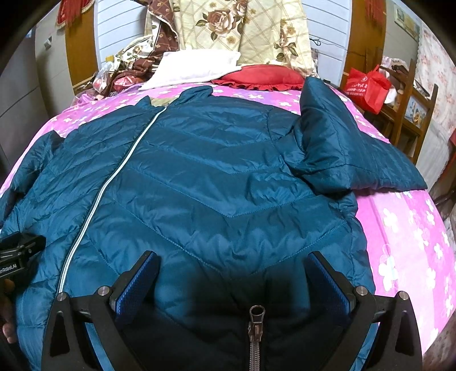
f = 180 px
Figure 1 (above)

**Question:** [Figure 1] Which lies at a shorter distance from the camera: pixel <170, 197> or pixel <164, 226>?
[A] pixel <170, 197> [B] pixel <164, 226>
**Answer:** B

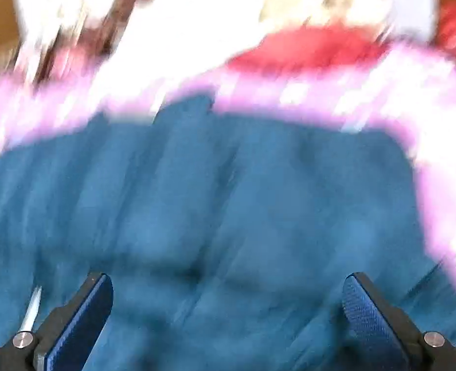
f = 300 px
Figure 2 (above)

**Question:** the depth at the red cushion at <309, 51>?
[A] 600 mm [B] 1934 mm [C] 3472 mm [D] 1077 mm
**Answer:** A

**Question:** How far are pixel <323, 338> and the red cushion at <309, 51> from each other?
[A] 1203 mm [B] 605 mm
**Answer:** B

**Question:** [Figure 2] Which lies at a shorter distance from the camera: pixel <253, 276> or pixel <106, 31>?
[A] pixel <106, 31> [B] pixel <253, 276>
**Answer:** B

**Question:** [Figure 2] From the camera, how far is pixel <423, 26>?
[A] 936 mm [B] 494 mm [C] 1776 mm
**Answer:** A

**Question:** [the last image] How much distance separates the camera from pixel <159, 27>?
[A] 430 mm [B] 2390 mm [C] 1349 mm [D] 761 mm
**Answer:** D

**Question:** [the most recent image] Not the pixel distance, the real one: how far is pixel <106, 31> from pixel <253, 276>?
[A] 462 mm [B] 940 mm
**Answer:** B

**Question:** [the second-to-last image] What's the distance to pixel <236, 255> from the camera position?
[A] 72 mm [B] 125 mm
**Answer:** B

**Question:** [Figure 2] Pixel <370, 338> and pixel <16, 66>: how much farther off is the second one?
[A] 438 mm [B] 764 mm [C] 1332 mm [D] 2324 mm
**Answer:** B

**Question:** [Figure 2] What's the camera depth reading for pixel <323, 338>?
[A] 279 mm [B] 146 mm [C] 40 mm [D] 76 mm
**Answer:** B

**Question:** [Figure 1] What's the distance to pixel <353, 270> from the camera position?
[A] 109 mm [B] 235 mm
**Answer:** A

